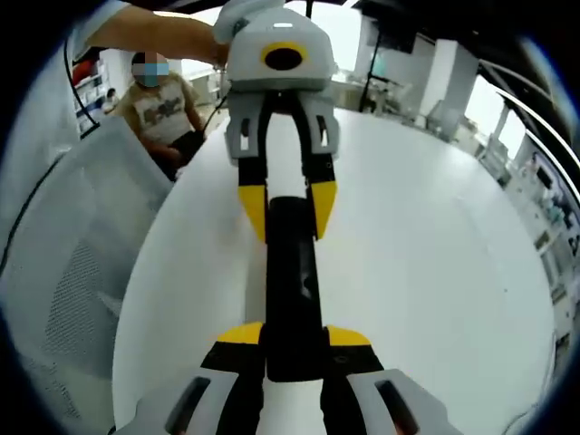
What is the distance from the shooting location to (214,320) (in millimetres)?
152

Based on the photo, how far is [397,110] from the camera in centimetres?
169.3

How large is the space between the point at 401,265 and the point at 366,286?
0.190 feet

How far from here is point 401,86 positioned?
1401 mm

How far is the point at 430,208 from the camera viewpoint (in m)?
0.273

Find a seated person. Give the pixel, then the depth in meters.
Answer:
[164,109], 0.693 meters

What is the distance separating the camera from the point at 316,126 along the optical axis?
136mm

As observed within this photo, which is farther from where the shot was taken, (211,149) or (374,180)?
(211,149)

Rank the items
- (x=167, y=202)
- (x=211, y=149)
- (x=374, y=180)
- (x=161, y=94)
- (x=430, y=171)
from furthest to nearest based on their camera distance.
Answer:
(x=161, y=94) > (x=430, y=171) > (x=211, y=149) > (x=374, y=180) > (x=167, y=202)

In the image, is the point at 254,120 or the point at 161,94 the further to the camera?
the point at 161,94

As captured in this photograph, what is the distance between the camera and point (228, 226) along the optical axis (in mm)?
220

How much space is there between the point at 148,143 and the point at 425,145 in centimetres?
126.3

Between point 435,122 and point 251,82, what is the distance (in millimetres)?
2479

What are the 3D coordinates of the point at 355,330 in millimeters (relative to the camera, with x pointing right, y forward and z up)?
(59, 156, -92)

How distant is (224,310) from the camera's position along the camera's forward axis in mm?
159

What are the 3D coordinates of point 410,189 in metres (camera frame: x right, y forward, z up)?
(0.217, 0.299, 0.077)

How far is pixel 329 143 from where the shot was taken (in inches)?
5.49

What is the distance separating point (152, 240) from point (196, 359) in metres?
0.154
